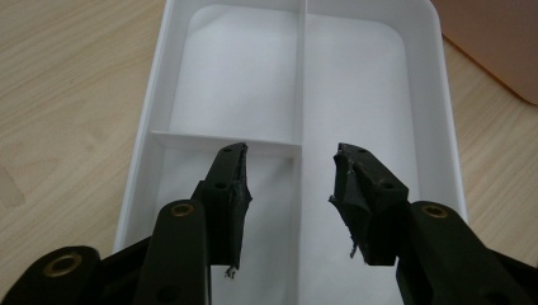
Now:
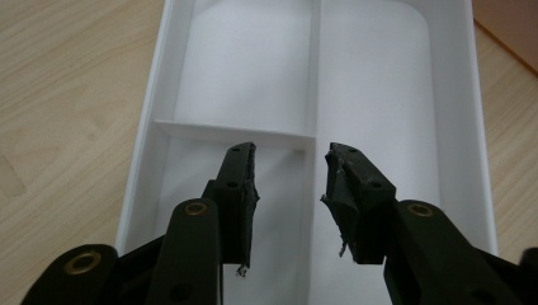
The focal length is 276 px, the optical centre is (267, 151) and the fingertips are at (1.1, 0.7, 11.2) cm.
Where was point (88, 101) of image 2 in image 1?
[87, 114]
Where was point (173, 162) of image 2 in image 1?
[168, 170]
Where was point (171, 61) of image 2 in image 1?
[167, 77]
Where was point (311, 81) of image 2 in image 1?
[297, 93]
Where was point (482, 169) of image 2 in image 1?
[455, 173]
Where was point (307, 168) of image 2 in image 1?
[294, 176]
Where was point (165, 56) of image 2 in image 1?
[161, 72]
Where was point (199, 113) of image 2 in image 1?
[194, 124]
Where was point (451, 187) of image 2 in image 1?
[428, 192]
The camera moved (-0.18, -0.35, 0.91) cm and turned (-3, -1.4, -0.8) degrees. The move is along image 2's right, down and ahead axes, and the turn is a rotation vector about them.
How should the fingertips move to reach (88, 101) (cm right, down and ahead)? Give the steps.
Match in image 1: (87, 114)
Lens distortion: small
With the camera's turn undone = (87, 114) rotated by (3, 1.4, 0.8) degrees = (96, 97)
Disparity in x = 96 - 88 = 8 px, too small to triangulate
Depth ≈ 15.1 cm
Right of the camera = (x - centre x) × depth / focal length = (88 - 267) × 15.1 / 276 = -9.8 cm
Down from the camera = (y - centre y) × depth / focal length = (101 - 151) × 15.1 / 276 = -2.7 cm
Offset = (right, down, depth) - fingertips = (-9.8, -2.7, 15.1) - (1.1, 0.7, 11.2) = (-10.9, -3.4, 3.9) cm
Would closing now pinch that exact spot? no
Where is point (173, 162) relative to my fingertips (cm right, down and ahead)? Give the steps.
Match in image 1: (168, 170)
Lens distortion: small
With the camera's turn undone = (168, 170) rotated by (3, 1.4, 0.8) degrees = (176, 154)
Disparity in y = 154 - 162 = -8 px, too small to triangulate
Depth ≈ 14.5 cm
Right of the camera = (x - centre x) × depth / focal length = (173 - 267) × 14.5 / 276 = -4.9 cm
Down from the camera = (y - centre y) × depth / focal length = (162 - 151) × 14.5 / 276 = 0.6 cm
Offset = (right, down, depth) - fingertips = (-4.9, 0.6, 14.5) - (1.1, 0.7, 11.2) = (-6.0, -0.1, 3.3) cm
Would closing now pinch that exact spot? no
